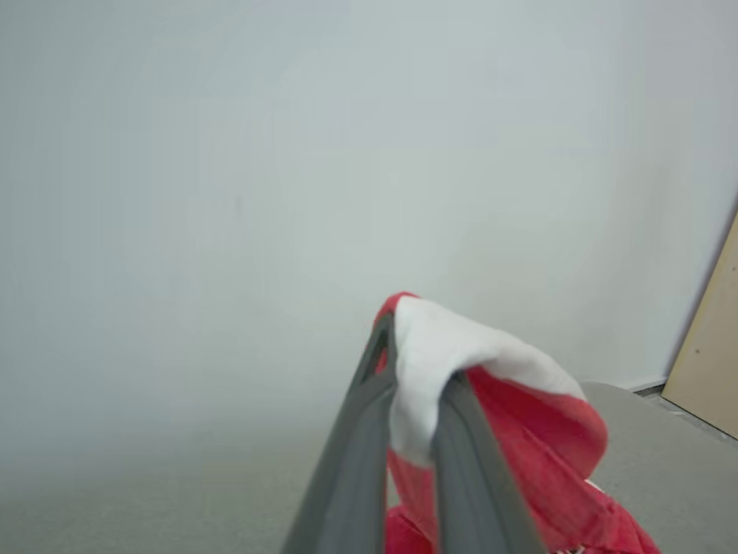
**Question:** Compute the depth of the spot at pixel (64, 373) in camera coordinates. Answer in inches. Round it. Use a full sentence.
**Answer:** The spot at pixel (64, 373) appears at a camera distance of 20 inches.

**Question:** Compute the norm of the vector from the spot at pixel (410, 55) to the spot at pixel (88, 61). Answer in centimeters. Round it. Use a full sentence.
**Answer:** The distance separating the spot at pixel (410, 55) and the spot at pixel (88, 61) is roughly 41 centimeters.

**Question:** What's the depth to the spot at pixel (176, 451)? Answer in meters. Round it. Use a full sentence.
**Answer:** The distance between the lens and the spot at pixel (176, 451) is 0.59 meters.

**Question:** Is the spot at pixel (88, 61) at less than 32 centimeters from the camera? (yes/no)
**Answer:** no

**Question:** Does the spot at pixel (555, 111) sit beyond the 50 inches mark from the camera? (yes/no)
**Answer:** no

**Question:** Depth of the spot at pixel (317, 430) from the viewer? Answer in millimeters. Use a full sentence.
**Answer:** Relative to the camera, the spot at pixel (317, 430) sits at a depth of 679 millimeters.

